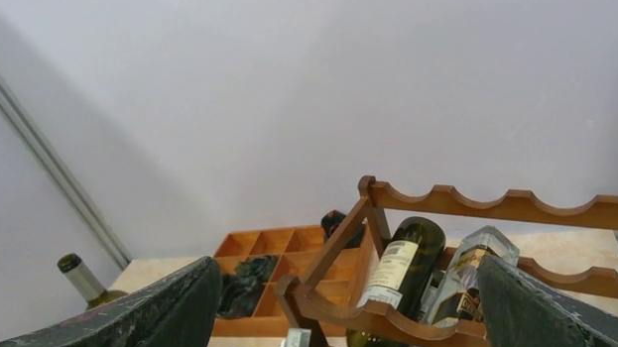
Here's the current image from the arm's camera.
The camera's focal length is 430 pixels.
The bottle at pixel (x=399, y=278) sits 16.0 inches from the gripper's fingertips.
